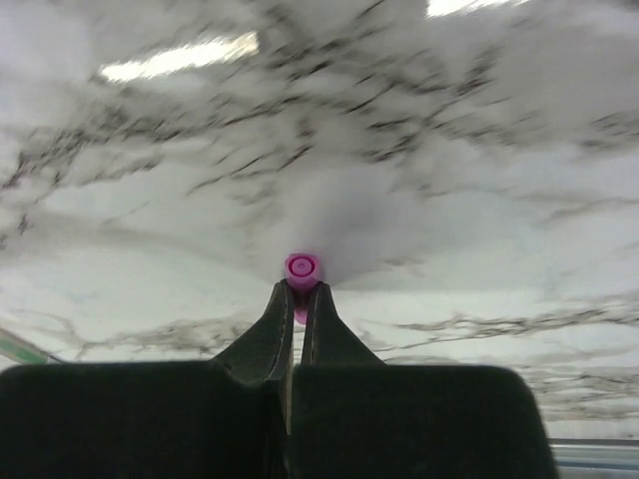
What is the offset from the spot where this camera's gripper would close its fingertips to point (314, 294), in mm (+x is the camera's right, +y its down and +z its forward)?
(3, -2, -20)

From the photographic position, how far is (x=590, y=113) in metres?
0.090

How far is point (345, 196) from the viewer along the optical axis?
11.6cm

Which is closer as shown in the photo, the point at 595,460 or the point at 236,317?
the point at 236,317

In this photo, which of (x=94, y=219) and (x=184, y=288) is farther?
(x=184, y=288)

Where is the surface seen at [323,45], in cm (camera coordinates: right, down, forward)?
(0.0, -4.1, 8.2)

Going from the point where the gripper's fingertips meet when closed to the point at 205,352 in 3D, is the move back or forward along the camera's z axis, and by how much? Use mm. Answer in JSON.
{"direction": "forward", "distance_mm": 68}

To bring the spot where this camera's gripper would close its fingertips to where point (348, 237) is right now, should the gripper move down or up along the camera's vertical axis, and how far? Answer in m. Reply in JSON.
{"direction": "up", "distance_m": 0.021}

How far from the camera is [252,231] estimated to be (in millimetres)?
131

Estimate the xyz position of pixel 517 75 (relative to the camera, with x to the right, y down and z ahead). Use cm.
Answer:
(4.2, -3.6, 8.4)

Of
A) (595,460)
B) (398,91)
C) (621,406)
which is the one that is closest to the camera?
(398,91)

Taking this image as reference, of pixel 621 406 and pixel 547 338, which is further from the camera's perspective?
pixel 621 406

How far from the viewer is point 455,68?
0.084 m

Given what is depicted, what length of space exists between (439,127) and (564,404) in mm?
236

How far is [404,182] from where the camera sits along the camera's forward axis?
11.0 centimetres

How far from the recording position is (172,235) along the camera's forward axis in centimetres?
13.6

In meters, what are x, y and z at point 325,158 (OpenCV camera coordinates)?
(0.001, -0.022, 0.105)

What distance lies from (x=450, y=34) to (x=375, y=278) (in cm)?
9.0

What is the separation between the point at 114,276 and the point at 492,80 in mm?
152

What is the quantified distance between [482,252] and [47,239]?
6.12 inches

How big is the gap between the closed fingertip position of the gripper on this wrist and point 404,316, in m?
0.049

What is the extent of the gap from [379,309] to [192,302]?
0.082 m

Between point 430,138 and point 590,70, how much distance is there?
35 millimetres

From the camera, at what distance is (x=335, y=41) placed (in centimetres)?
8.1

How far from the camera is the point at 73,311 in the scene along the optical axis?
0.620 ft

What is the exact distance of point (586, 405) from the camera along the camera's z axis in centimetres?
24.5

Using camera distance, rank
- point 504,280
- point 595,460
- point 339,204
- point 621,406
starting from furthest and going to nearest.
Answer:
point 595,460, point 621,406, point 504,280, point 339,204
